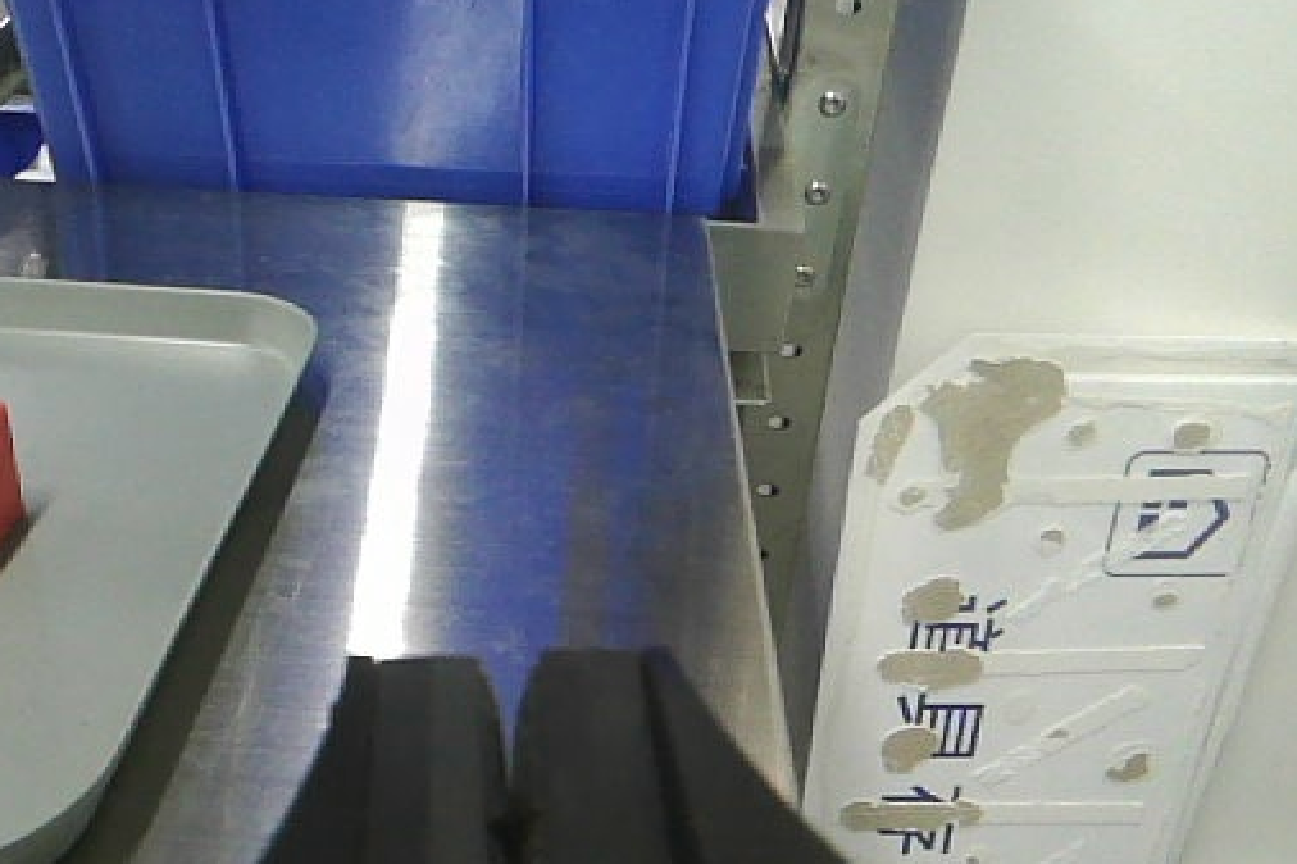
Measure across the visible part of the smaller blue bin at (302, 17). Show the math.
Physical span ≈ 32.2 cm
Opposite edges: (16, 17), (760, 17)
Span in the image = 760 − 16 = 744 px
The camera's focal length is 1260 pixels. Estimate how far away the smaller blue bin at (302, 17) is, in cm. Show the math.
Distance from the camera = focal length × physical span / span in the image = 1260 × 32.2 / 744 = 54.5 cm
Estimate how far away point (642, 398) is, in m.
0.424
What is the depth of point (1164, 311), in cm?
78.9
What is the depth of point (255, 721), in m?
0.293
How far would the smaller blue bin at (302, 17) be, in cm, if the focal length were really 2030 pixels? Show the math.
Distance from the camera = focal length × physical span / span in the image = 2030 × 32.2 / 744 = 87.9 cm
